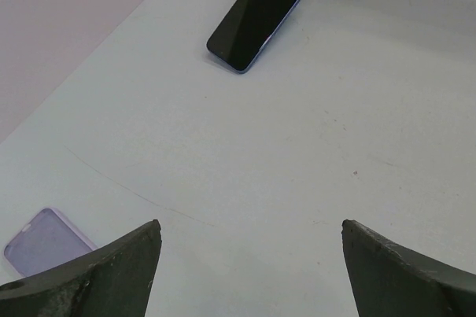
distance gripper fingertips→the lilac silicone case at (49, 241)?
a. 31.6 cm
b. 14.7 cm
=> a
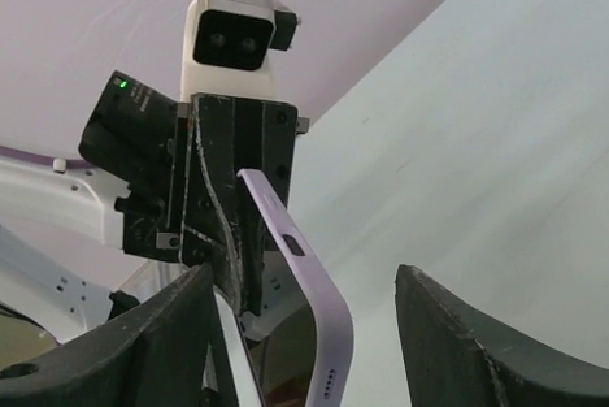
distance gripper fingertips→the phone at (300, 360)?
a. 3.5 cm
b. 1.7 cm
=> a
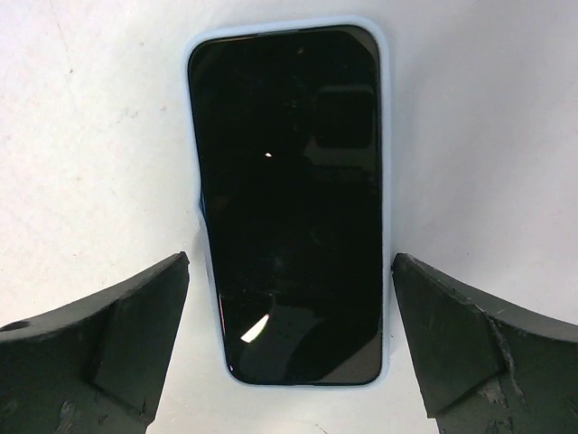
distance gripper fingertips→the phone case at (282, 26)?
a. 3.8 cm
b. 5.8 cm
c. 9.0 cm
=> c
